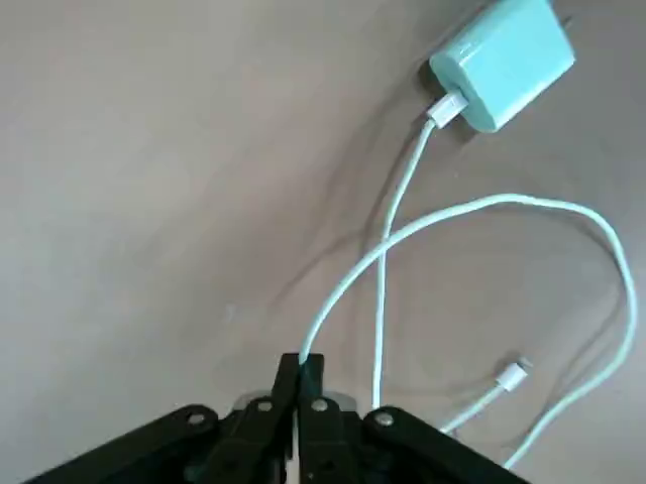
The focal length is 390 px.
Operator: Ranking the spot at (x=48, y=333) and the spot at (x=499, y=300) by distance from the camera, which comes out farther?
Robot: spot at (x=499, y=300)
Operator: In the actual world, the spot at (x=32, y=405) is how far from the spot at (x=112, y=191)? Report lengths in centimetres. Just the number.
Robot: 13.4
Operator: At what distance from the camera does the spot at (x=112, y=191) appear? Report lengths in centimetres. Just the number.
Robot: 18.3
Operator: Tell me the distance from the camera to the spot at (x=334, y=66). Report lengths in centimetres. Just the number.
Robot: 17.8
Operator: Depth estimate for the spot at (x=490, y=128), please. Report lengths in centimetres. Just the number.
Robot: 17.8
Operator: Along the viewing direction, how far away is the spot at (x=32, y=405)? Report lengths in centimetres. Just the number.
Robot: 21.6
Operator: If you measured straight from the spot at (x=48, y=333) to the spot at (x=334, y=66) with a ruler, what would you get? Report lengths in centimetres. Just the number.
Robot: 19.8
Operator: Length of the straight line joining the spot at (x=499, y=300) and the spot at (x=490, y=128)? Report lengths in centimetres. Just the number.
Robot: 10.7
